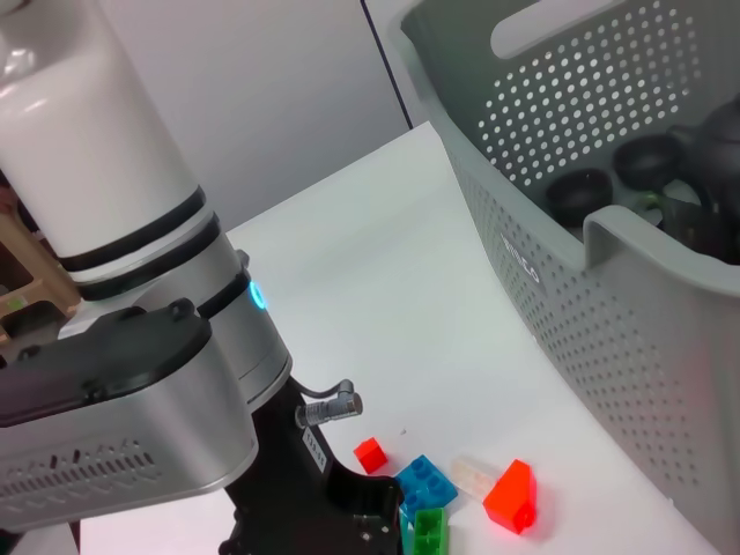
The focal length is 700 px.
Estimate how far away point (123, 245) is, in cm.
24.6
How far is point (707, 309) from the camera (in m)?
0.199
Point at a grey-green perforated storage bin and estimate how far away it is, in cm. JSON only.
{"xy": [601, 290], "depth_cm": 26.7}
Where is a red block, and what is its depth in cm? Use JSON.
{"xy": [370, 453], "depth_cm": 42.4}
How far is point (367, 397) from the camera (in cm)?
48.4
